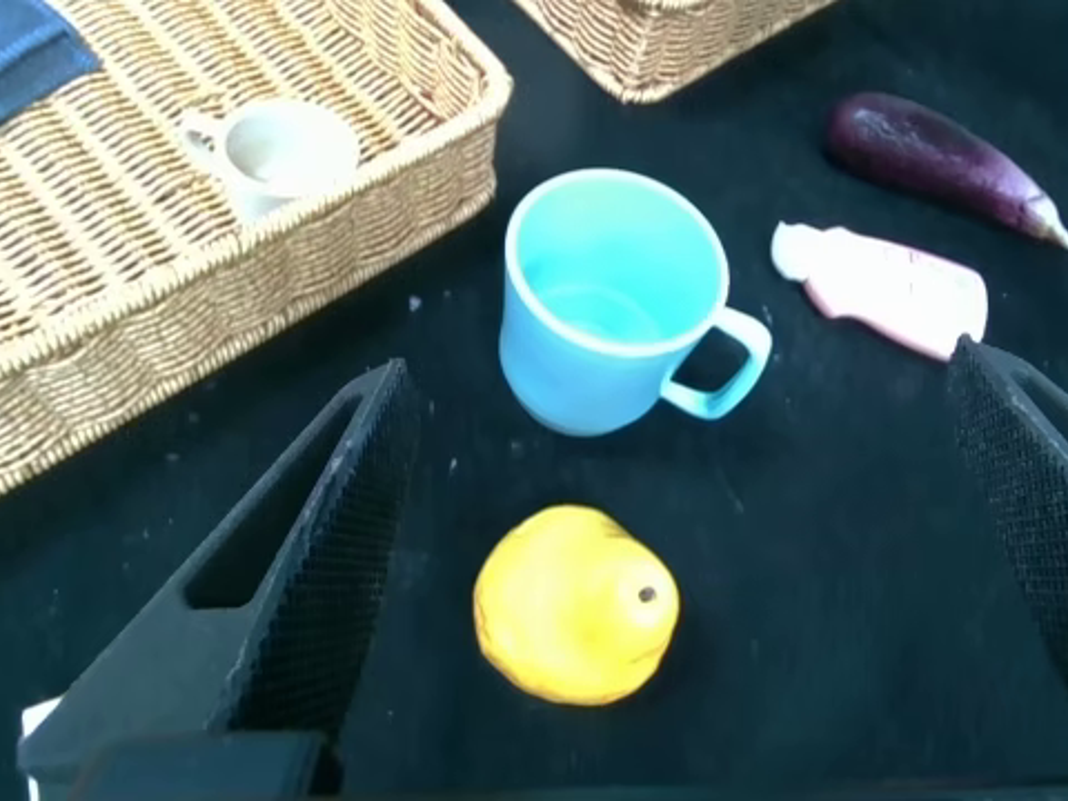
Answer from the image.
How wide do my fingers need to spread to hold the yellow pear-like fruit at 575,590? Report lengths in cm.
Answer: 6.9
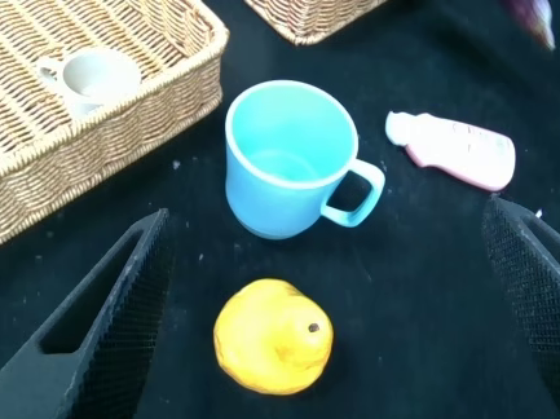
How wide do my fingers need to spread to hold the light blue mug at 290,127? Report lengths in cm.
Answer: 7.7
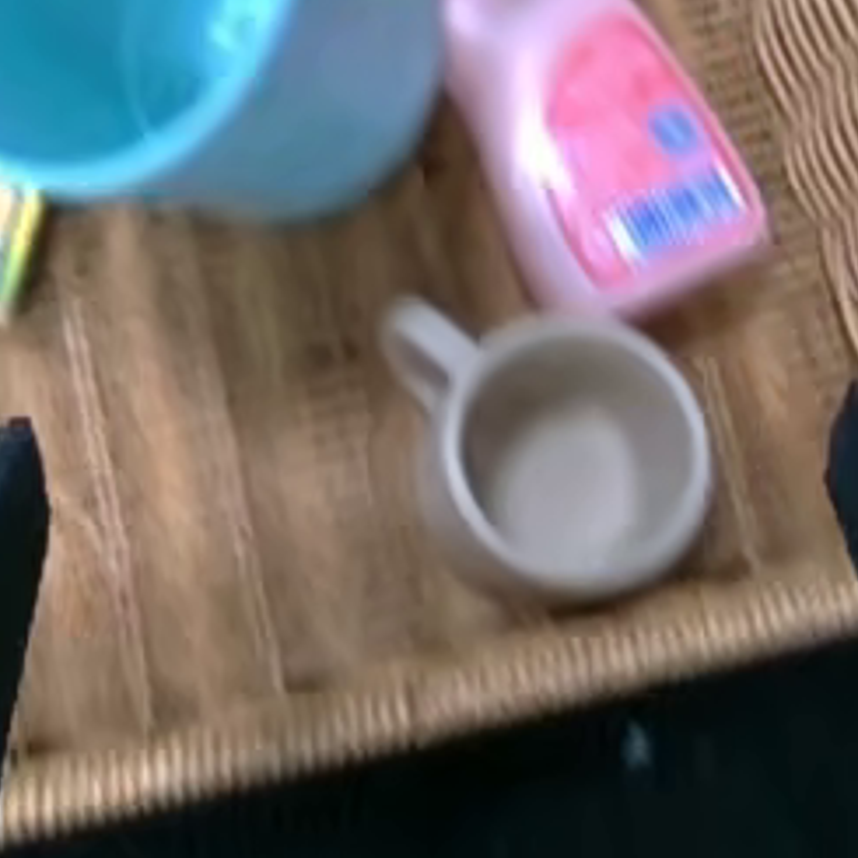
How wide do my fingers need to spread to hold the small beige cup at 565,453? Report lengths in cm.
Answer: 5.6
